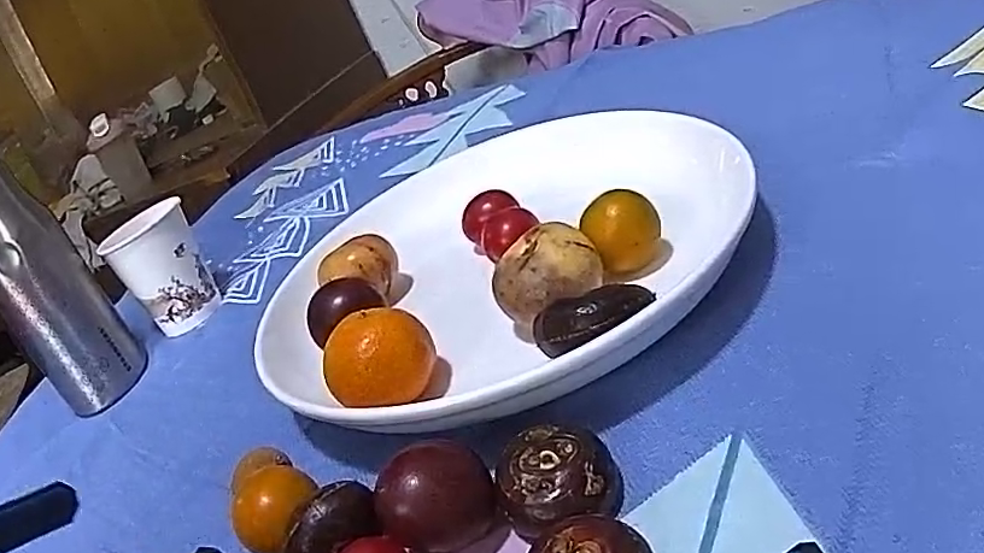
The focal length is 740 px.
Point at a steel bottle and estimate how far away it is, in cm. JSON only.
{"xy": [37, 281], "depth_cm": 41.7}
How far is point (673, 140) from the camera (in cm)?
38.3
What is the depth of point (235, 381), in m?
0.415
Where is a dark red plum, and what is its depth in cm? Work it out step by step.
Location: (438, 498)
Opposite edges: (379, 519), (493, 478)
Apparent size = √((493 - 379)² + (519 - 478)²) = 121 px
Actual size ≈ 4.0 cm
Distance from the camera = focal length · actual size / apparent size = 740 · 4.0 / 121 = 24.5 cm
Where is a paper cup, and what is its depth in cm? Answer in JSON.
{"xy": [164, 263], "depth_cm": 47.6}
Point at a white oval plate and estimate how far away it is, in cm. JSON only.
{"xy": [701, 172], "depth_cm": 35.6}
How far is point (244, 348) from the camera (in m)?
0.445
